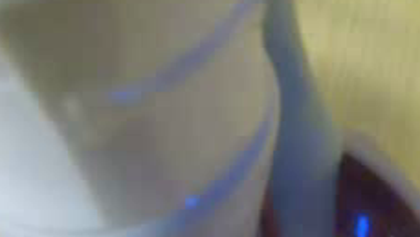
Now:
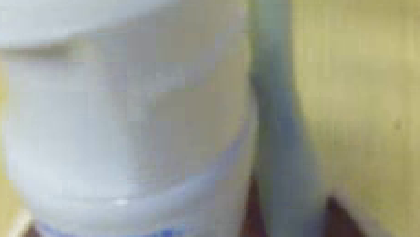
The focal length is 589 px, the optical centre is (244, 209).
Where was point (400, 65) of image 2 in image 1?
out of view
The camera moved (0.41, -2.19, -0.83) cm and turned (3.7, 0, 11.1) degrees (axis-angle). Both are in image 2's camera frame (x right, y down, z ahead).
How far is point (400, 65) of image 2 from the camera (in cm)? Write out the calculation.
In image 1: out of view, so can't triangulate
Depth by eye ≈ 20.5 cm
